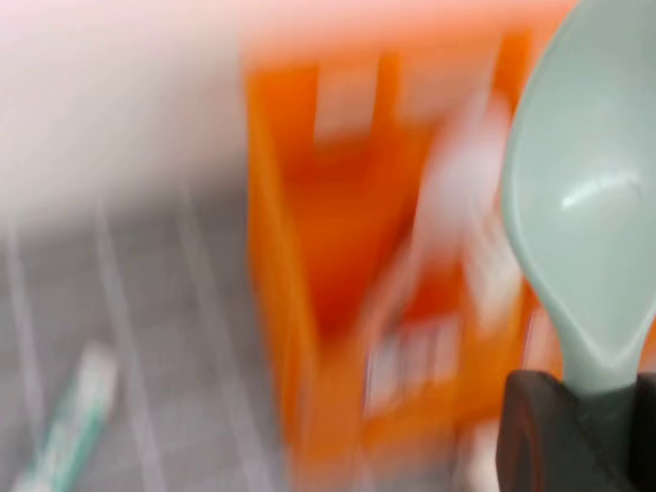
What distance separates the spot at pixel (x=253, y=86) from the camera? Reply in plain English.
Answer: The camera is separated from the spot at pixel (x=253, y=86) by 34.1 cm.
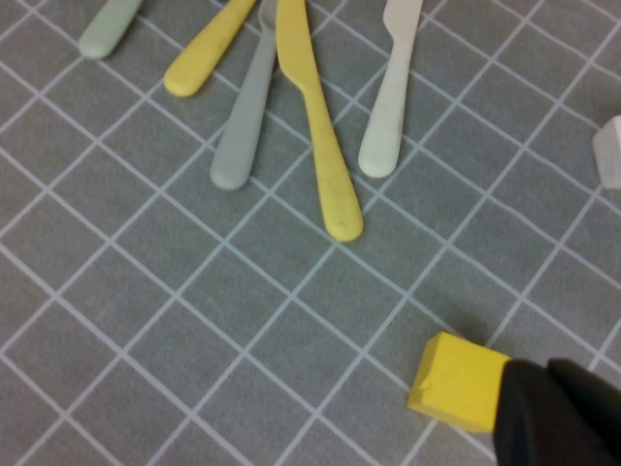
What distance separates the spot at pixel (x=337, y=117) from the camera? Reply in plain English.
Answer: The camera is separated from the spot at pixel (x=337, y=117) by 35.1 cm.
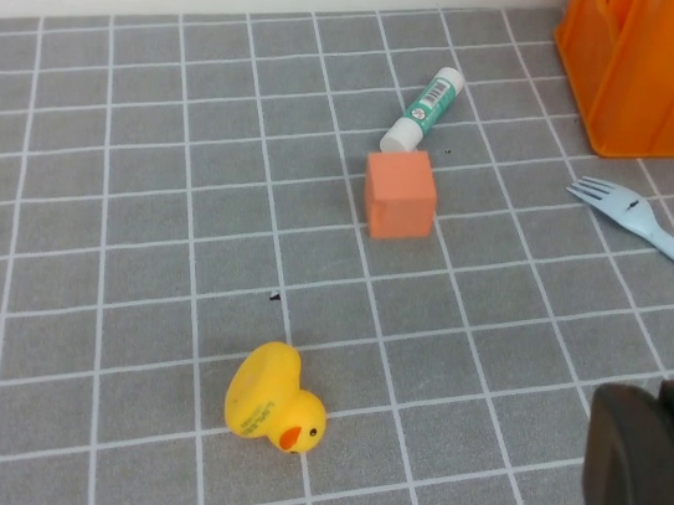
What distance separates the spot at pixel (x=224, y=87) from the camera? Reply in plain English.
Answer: The camera is separated from the spot at pixel (x=224, y=87) by 53.0 cm.
